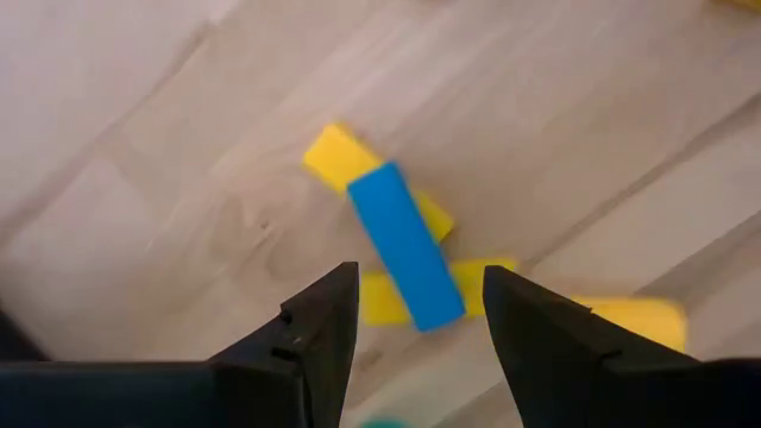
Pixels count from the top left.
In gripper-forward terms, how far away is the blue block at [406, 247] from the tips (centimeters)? 6.9
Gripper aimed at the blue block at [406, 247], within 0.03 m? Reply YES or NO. YES
